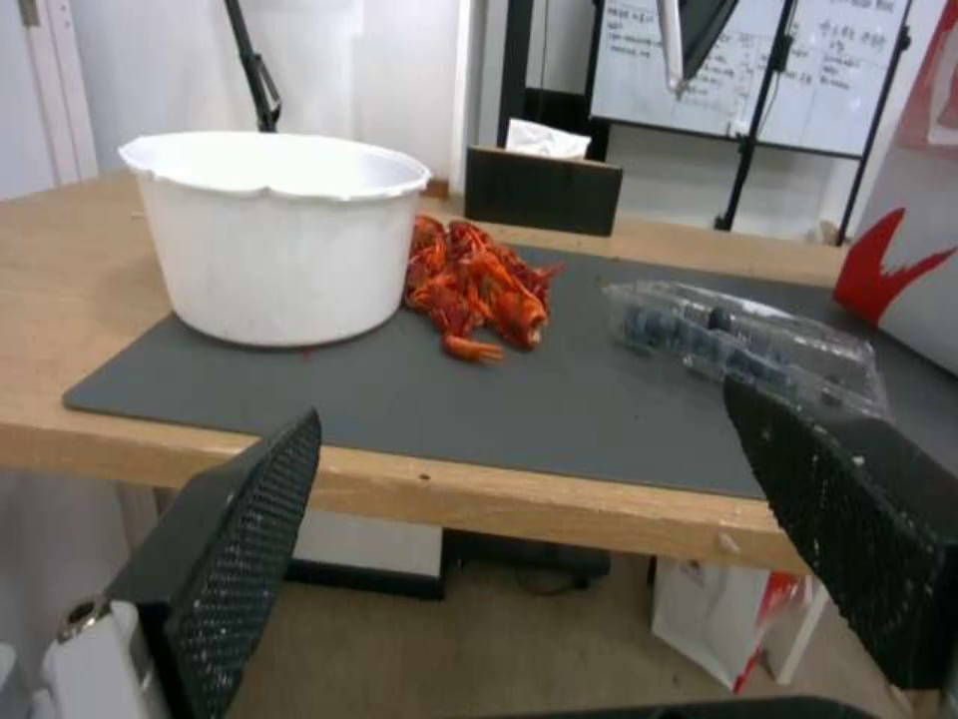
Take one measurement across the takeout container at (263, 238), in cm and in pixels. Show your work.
Actual span: about 17.7 cm
Edge pixels: (153, 235), (409, 244)
Span in pixels = sqrt((409 - 153)^2 + (244 - 235)^2) = 256 px
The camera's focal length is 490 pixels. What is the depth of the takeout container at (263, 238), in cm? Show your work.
Depth = focal length * actual span / span in pixels = 490 * 17.7 / 256 = 33.9 cm
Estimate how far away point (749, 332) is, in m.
0.41
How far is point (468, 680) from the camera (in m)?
1.06
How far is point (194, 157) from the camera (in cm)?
42.4
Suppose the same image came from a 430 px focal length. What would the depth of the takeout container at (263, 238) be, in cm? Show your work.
Depth = focal length * actual span / span in pixels = 430 * 17.7 / 256 = 29.7 cm
